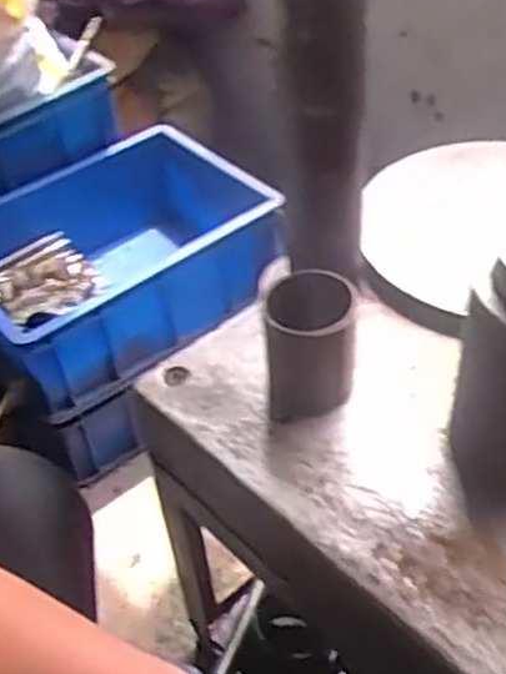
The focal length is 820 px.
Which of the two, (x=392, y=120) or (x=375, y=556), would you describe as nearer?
(x=375, y=556)

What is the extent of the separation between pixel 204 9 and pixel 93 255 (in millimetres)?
459

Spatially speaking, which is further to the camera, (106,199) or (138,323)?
(106,199)

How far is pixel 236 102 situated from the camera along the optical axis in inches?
62.00

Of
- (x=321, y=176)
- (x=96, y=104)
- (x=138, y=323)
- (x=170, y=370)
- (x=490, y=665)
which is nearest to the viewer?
(x=490, y=665)

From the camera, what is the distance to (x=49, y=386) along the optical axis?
1014 mm

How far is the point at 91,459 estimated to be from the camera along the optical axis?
1110 millimetres

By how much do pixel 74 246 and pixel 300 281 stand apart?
2.343 ft

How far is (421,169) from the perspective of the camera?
82.1 centimetres

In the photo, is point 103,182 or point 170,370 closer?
point 170,370

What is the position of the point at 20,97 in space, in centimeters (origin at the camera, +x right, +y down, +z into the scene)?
(-31.6, -32.4, 116.6)

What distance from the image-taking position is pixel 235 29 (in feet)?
4.745

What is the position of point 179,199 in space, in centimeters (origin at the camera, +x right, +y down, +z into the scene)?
(-10.9, -20.5, 125.6)

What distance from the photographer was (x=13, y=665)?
443mm

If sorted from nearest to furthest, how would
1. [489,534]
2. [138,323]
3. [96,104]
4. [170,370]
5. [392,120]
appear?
1. [489,534]
2. [170,370]
3. [138,323]
4. [96,104]
5. [392,120]

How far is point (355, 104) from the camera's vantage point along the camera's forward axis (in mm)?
596

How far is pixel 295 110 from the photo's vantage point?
1.954 ft

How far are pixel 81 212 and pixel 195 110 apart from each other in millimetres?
408

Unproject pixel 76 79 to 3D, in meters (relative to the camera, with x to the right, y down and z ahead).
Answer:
(-0.244, -0.357, 1.190)

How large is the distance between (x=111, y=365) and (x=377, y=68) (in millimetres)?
662

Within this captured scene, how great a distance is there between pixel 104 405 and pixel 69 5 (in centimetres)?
64.1

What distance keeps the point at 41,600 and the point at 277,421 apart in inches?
8.71

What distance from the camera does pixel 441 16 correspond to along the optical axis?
118.9 cm
